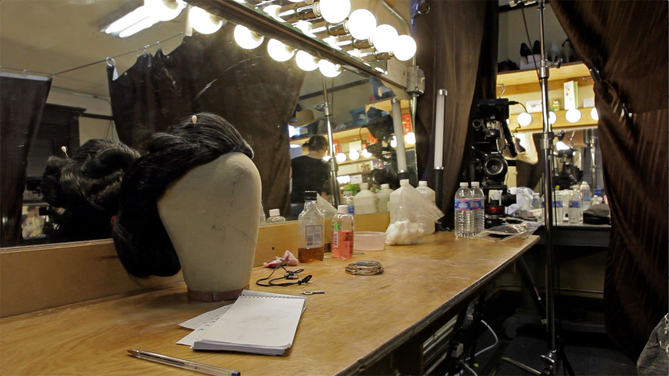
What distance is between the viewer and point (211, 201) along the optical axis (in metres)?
0.57

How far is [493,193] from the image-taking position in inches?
72.8

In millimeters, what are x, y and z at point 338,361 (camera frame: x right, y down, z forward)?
(4, 184, 373)

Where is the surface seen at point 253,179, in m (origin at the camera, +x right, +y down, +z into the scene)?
(-0.14, -0.02, 0.61)

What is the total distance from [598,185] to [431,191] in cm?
200

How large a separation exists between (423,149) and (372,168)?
1.63 ft

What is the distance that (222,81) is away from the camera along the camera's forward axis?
101 cm

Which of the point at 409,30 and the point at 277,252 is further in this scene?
the point at 409,30

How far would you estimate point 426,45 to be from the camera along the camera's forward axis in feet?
6.89

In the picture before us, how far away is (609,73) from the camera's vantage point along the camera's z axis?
5.42 ft

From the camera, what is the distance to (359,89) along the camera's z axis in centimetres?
167

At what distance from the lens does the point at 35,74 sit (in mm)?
655

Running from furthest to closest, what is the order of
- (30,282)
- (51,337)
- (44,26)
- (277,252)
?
1. (277,252)
2. (44,26)
3. (30,282)
4. (51,337)

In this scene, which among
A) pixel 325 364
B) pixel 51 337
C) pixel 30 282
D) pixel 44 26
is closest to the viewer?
pixel 325 364

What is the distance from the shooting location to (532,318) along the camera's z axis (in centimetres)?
242

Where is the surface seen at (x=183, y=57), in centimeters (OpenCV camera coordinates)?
(-39, -34, 92)

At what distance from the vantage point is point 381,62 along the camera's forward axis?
68.1 inches

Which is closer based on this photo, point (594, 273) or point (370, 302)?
point (370, 302)

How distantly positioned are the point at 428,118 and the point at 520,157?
1.26 metres

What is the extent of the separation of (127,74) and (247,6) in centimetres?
42

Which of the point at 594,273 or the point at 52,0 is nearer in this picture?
the point at 52,0

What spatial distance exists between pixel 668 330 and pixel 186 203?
4.06 ft

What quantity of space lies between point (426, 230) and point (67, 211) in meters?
1.31
